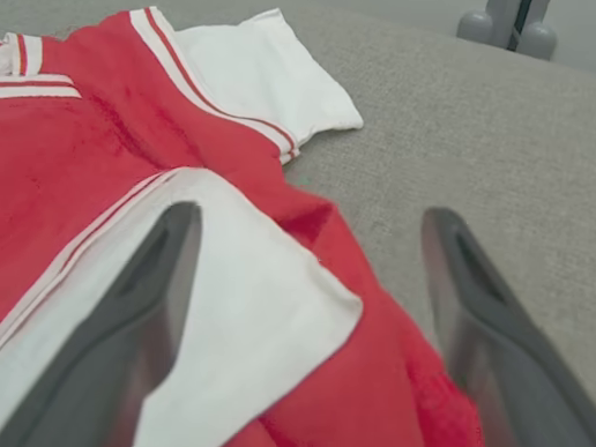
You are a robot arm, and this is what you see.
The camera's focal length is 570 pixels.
Is the gap between the camera and the point at (191, 128) smaller than 200 mm? Answer yes or no.

no

Which one is farther, camera-wise: the point at (588, 164) or the point at (554, 90)? Tell me briefly.

Looks like the point at (554, 90).

farther from camera: the point at (154, 265) or the point at (75, 119)? Answer in a sentence.

The more distant is the point at (75, 119).

Please report the distance between the lens and the point at (4, 345). Answer in a sentence.

That's 181 mm.

How far into the scene is the point at (317, 31), counting from the camera? Tell me briefly.

359 mm or so.

What's the as-the-crow-flies distance from the point at (317, 31) to the point at (191, 128)? Answer in a sentence.

It's about 152 mm.

Calculate the distance from the point at (588, 164) to the point at (154, 265). Tell me briefly.

Roughly 245 mm.

